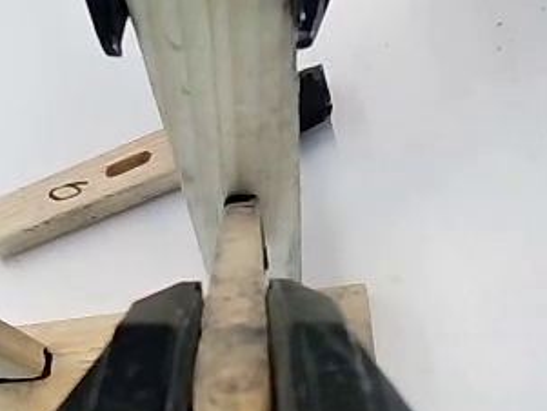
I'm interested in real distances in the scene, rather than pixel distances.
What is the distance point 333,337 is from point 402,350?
7.80 inches

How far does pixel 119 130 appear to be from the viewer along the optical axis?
344 millimetres

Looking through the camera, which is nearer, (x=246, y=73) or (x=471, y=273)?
(x=246, y=73)

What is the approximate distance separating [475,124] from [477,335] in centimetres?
11.2

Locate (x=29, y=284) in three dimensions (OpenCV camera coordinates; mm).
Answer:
(-142, 46, 305)

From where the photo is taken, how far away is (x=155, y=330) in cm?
7.1

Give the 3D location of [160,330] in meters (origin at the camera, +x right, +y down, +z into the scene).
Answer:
(-0.015, 0.017, 0.071)

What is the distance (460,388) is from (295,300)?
19.4 centimetres

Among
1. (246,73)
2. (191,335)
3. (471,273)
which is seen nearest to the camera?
(191,335)

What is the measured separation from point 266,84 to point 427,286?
181 mm

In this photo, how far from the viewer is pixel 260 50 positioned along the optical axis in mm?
108

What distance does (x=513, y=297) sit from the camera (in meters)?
0.258

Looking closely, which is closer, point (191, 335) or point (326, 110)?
point (191, 335)

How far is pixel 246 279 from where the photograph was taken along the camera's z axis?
91 millimetres

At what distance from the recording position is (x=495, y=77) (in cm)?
31.3

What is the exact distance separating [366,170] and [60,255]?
180mm

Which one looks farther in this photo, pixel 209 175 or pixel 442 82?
pixel 442 82

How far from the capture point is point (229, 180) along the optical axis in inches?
5.07

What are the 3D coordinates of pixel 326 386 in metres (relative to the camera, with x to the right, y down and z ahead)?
(0.006, 0.021, 0.062)

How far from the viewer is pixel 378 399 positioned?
62 mm

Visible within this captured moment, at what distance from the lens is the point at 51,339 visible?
0.264 meters

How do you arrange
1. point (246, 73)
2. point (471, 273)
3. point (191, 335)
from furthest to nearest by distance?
point (471, 273)
point (246, 73)
point (191, 335)

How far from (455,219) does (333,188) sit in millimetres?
62
